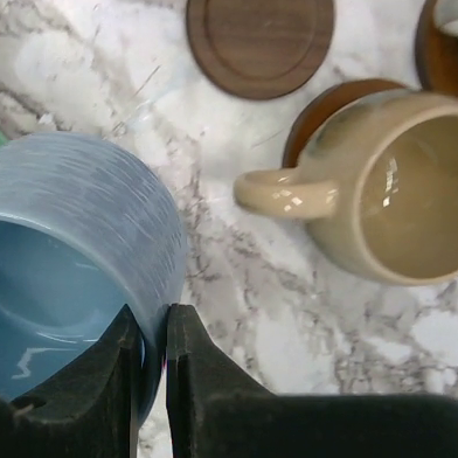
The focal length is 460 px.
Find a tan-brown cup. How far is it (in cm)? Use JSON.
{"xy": [403, 185], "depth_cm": 28.5}
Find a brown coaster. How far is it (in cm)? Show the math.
Position in the image: (261, 27)
Edges: (188, 35), (331, 35)
Apparent size = 331 − 188 = 143 px
Real size ≈ 8.7 cm
Distance = focal length × real size / apparent size = 460 × 8.7 / 143 = 28.0 cm
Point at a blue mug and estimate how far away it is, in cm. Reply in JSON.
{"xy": [4, 270], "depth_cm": 17.6}
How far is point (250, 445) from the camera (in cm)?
3.2
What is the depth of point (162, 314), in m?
0.130
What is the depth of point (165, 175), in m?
0.293
